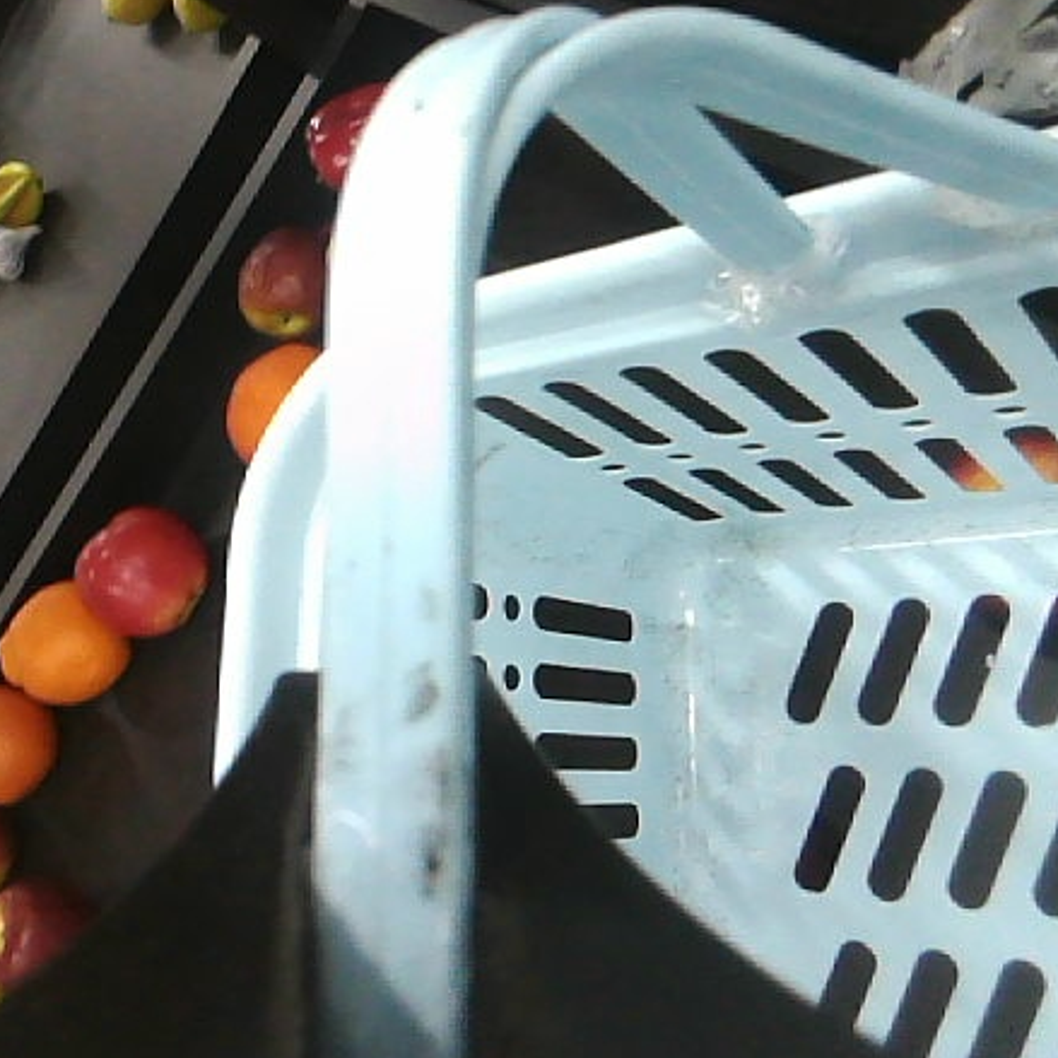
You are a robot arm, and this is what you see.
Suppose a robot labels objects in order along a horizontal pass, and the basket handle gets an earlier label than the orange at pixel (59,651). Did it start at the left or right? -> Right.
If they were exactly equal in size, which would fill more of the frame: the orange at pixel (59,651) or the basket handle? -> The basket handle.
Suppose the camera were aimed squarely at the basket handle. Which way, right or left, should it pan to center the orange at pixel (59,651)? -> Left.
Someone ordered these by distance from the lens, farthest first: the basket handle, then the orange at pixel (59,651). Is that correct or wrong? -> Wrong.
